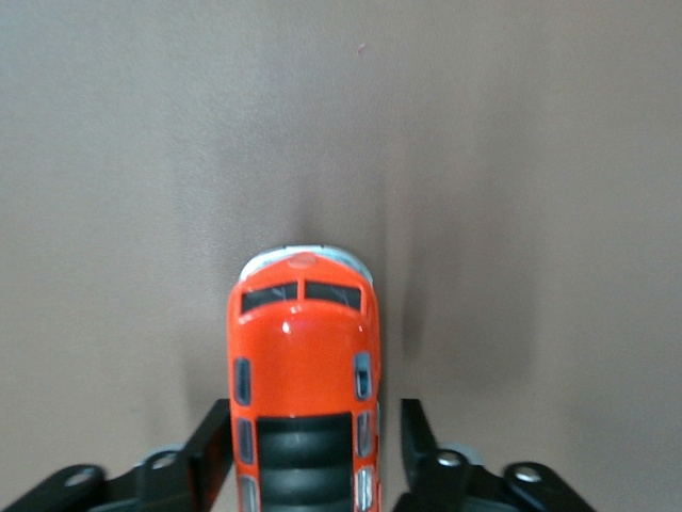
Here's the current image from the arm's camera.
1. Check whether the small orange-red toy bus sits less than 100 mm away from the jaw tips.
Yes.
